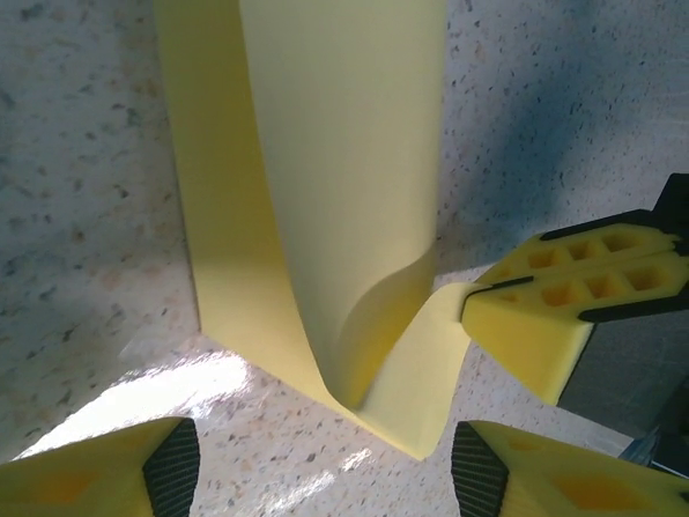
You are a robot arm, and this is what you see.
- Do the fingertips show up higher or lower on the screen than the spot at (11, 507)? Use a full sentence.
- In the photo, the fingertips appear higher than the spot at (11, 507).
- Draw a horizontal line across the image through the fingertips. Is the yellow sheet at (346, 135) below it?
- No.
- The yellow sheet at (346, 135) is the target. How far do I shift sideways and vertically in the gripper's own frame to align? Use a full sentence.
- To line the gripper up with the yellow sheet at (346, 135) in its own frame, it should move 5mm to the right and 51mm up.
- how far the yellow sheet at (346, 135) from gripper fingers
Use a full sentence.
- The gap from the gripper tips to the yellow sheet at (346, 135) is around 79mm.
